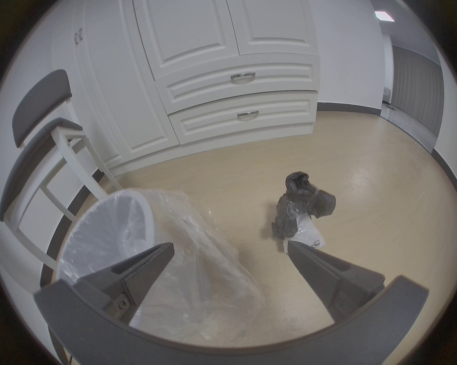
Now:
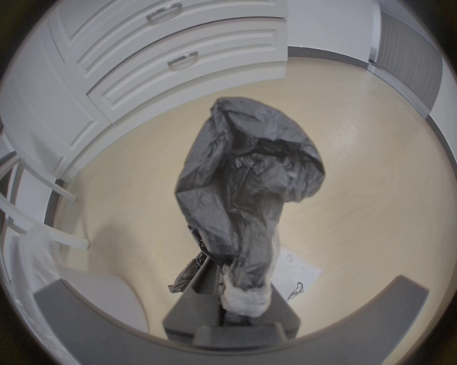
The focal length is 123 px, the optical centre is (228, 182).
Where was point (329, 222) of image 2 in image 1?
[339, 223]
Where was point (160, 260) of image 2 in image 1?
[237, 241]
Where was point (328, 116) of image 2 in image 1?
[340, 164]
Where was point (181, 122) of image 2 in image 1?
[242, 158]
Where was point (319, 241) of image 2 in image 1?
[334, 232]
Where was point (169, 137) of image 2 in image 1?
[234, 167]
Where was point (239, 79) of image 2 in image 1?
[280, 133]
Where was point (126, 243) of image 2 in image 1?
hidden
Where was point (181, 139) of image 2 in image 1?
[245, 170]
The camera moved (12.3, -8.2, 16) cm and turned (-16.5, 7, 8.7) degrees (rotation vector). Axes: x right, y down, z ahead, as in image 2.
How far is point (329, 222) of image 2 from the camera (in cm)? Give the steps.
Match in image 1: (339, 223)
Lens distortion: too large to triangulate
Depth by eye ~ 16.1 cm
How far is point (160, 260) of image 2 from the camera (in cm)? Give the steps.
Match in image 1: (237, 241)
Lens distortion: too large to triangulate
Depth by eye ~ 18.4 cm
